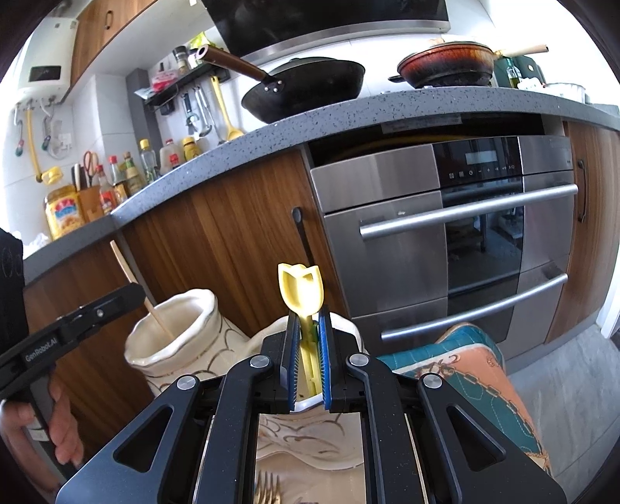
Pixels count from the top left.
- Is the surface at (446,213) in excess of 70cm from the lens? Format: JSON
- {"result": false}
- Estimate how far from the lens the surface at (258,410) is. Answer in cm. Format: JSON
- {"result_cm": 6.5}
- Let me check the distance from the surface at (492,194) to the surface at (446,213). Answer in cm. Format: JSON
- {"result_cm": 12.6}
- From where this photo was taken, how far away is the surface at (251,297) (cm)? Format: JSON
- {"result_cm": 46.3}
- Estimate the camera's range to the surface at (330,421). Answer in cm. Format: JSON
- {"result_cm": 10.6}
